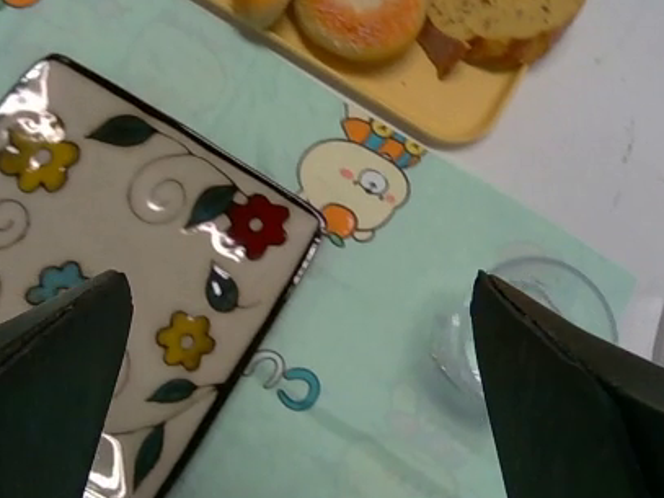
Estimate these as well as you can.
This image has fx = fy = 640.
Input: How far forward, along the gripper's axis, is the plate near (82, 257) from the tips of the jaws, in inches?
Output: 5.6
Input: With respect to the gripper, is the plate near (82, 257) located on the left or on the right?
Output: left
